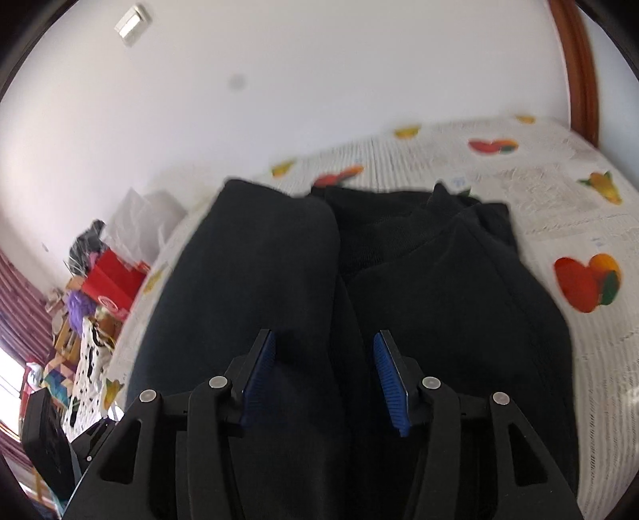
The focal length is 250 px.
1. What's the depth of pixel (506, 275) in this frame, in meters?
0.13 m
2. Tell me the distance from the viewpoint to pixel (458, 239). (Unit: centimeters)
16 cm
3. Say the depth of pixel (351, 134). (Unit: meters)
0.39 m
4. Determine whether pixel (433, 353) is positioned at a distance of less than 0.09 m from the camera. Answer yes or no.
no
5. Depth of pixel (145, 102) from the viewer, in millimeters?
336 mm
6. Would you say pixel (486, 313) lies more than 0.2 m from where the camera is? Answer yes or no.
no
